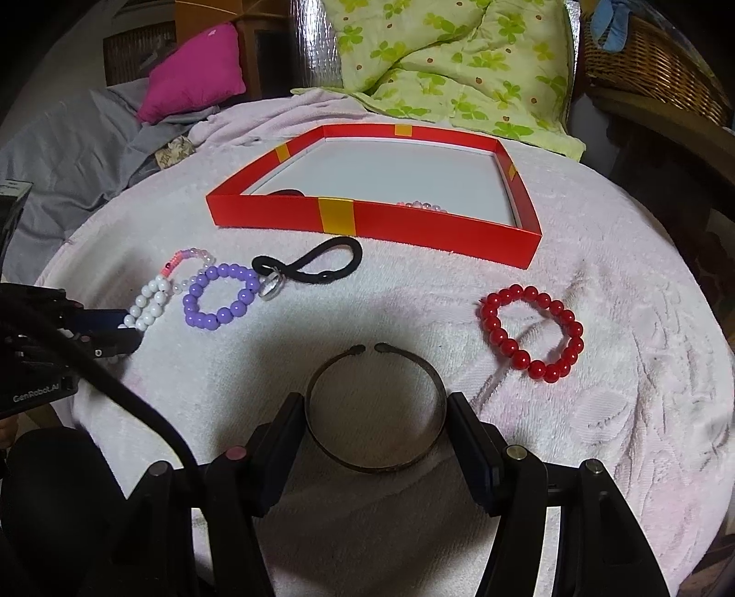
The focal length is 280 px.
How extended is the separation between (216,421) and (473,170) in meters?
0.342

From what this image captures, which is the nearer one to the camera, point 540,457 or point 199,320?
point 540,457

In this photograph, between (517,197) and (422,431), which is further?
(517,197)

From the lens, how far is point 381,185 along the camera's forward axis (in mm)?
244

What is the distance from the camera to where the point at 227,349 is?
0.141m

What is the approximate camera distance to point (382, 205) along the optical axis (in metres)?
0.168

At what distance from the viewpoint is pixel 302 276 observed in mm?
163

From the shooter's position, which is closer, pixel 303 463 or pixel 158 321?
pixel 303 463

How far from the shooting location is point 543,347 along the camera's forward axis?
13.0 cm

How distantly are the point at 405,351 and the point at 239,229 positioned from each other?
18.1 centimetres

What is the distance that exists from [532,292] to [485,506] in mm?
127

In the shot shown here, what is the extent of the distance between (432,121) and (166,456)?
71.5cm

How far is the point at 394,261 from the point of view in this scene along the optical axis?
178mm

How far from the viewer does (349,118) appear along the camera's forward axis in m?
0.505

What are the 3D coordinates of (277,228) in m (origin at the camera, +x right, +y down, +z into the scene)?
(-0.075, -0.076, 0.206)

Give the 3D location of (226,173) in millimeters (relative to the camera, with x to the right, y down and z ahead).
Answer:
(-209, -215, 325)

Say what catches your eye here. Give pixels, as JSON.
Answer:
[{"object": "red bead bracelet", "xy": [538, 368]}, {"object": "green quilt", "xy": [460, 69]}, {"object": "wicker basket", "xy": [653, 60]}, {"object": "magenta pillow", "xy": [193, 78]}, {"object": "black hair tie", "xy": [354, 255]}, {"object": "dark metal cuff bangle", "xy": [389, 468]}]

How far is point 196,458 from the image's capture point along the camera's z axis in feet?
0.348
